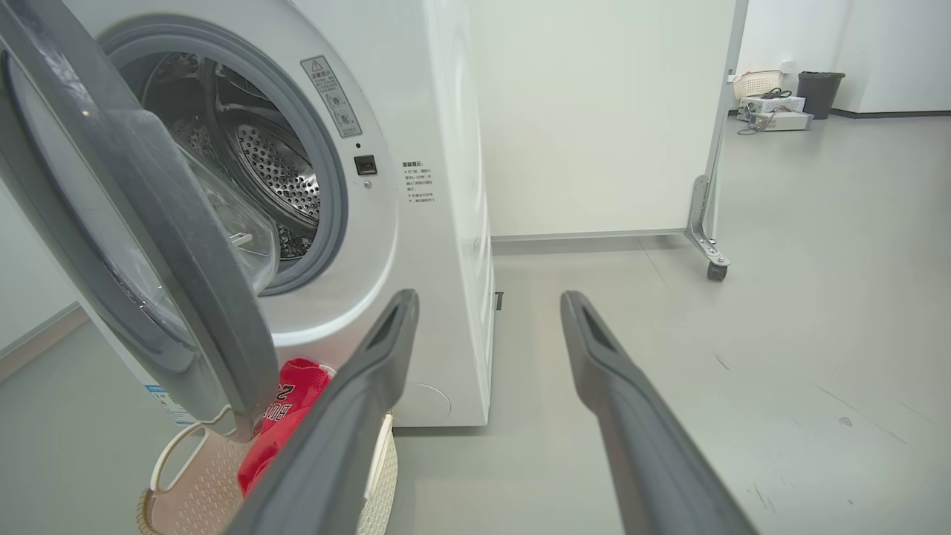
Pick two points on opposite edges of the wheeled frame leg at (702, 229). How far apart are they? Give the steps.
True size ≈ 24.0 cm
Edge pixels: (693, 191), (715, 280)
Apparent size = √((715 − 693)² + (280 − 191)²) = 92 px
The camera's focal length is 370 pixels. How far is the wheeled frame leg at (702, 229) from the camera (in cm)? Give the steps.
Depth = focal length × true size ÷ apparent size = 370 × 24.0 ÷ 92 = 96.5 cm
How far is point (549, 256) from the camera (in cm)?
106.0
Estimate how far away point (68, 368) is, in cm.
81.8
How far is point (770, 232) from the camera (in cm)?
105.7
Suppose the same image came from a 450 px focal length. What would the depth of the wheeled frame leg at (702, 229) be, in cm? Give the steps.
Depth = focal length × true size ÷ apparent size = 450 × 24.0 ÷ 92 = 117.4 cm
